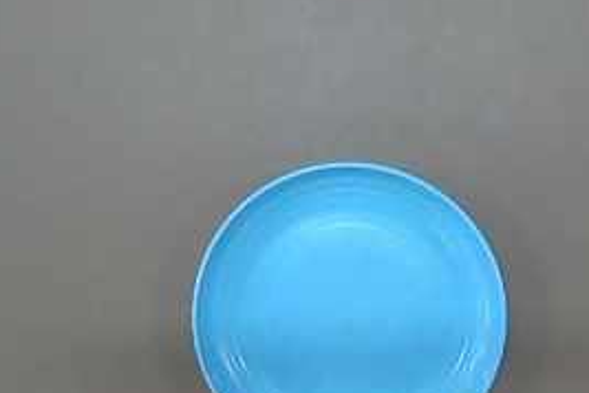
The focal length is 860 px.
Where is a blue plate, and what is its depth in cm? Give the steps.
Position in the image: (347, 294)
Endpoints: (193, 317), (506, 317)
Apparent span = 506 - 193 = 313 px
Physical span ≈ 19.7 cm
Distance = focal length × physical span / apparent span = 860 × 19.7 / 313 = 54.1 cm
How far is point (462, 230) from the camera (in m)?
0.535
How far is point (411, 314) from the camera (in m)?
0.556
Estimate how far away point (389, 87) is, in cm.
55.2
